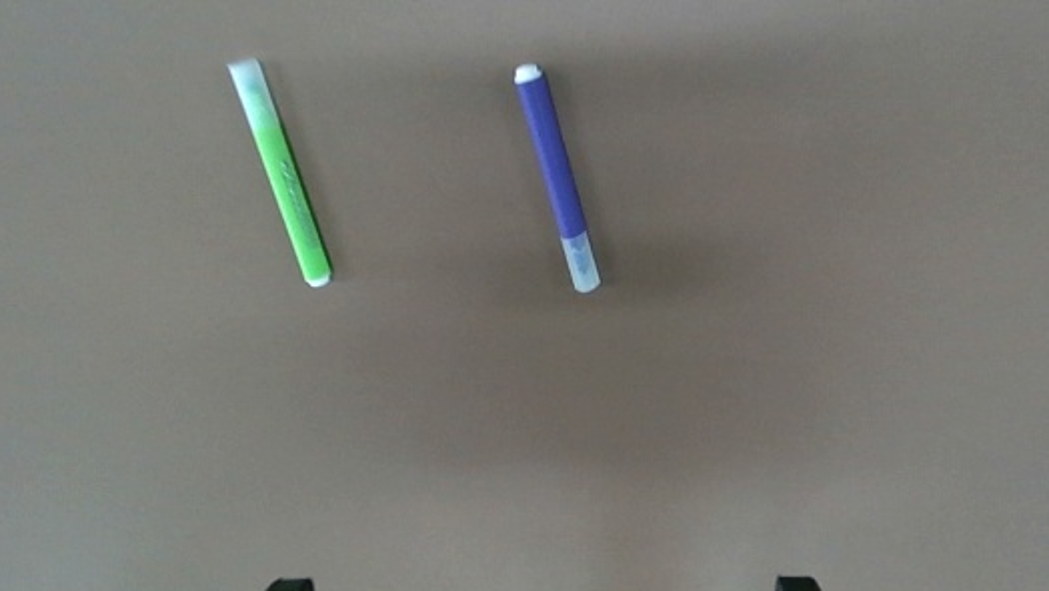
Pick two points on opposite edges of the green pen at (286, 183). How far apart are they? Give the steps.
Real size ≈ 13.1 cm
Opposite edges: (243, 61), (321, 284)
Apparent size = √((321 - 243)² + (284 - 61)²) = 236 px
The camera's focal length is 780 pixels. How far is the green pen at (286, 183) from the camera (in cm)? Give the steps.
Distance = focal length · real size / apparent size = 780 · 13.1 / 236 = 43.3 cm
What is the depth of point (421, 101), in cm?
41.7
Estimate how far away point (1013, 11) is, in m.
0.39
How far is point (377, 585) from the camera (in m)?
0.59
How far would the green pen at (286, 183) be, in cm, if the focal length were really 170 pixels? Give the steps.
Distance = focal length · real size / apparent size = 170 · 13.1 / 236 = 9.4 cm
